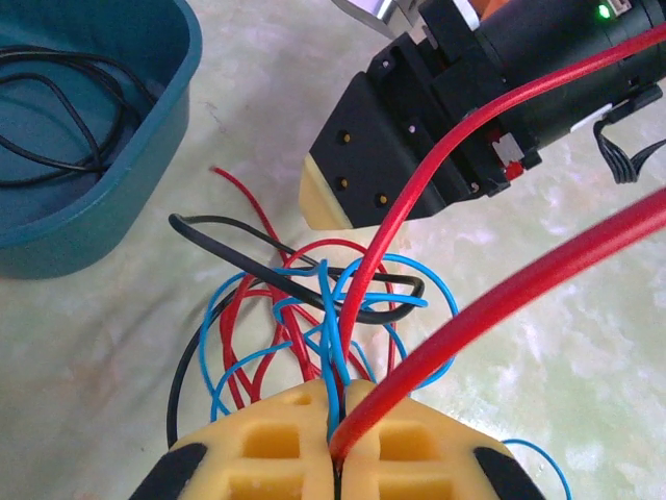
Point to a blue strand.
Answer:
(418, 301)

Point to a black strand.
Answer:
(244, 225)

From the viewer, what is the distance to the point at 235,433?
2.66 inches

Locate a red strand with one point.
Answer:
(446, 146)

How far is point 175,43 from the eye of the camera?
0.711 feet

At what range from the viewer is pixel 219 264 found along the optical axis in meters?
0.22

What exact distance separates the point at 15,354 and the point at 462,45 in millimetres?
219

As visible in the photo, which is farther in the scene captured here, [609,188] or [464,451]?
[609,188]

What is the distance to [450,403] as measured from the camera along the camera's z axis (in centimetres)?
21.7

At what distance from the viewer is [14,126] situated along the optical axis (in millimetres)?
222

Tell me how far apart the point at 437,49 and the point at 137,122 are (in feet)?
0.60

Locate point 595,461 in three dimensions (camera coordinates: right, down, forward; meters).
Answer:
(0.144, 0.116, 0.222)

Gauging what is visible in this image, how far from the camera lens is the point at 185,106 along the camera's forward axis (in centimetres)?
21.1

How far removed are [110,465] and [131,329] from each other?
0.06 m

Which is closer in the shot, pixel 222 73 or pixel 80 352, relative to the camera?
pixel 80 352

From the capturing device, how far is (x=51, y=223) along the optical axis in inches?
5.62

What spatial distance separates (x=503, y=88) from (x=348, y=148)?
5.8cm

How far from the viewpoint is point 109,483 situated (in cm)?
16.8

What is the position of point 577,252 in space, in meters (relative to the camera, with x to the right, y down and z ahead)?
(0.025, 0.000, 0.041)
